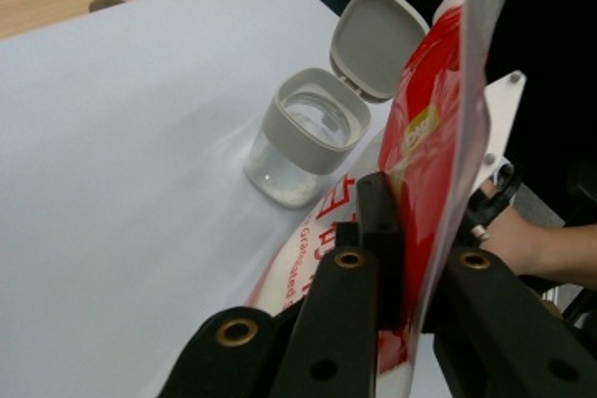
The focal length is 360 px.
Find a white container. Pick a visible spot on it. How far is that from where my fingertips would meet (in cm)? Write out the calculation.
Where the fingertips would meet: pixel (384, 204), depth ≈ 11.2 cm
White container: pixel (316, 117), depth ≈ 33.1 cm
Forward = object depth - fingertip depth = 33.1 - 11.2 = 21.9 cm
Right of the fingertips ≈ -4.3 cm
Down from the fingertips ≈ -7.6 cm
Straight-line distance = sqrt(forward^2 + right^2 + down^2) = sqrt(21.9^2 + (-4.3)^2 + (-7.6)^2) = 23.6 cm
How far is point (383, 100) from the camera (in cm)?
31.2
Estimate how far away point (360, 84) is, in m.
0.315
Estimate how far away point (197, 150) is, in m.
0.330
